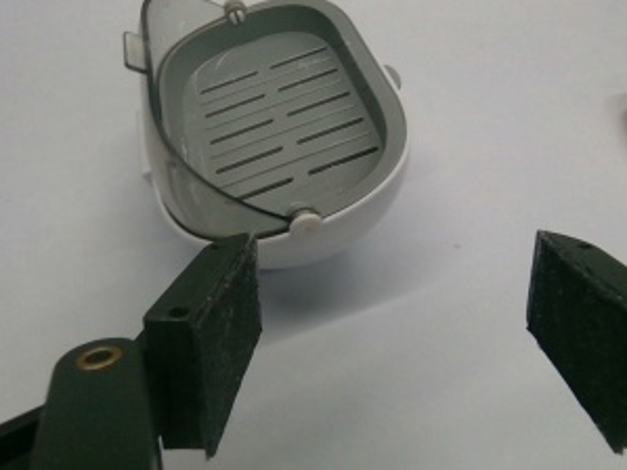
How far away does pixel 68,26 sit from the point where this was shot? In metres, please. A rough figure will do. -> 0.28
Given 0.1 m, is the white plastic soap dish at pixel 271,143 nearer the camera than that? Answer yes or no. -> No
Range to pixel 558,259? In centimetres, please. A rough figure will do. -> 9
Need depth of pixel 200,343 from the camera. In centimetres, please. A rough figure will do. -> 7
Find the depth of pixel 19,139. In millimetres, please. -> 217
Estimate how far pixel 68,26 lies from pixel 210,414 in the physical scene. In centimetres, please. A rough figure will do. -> 28
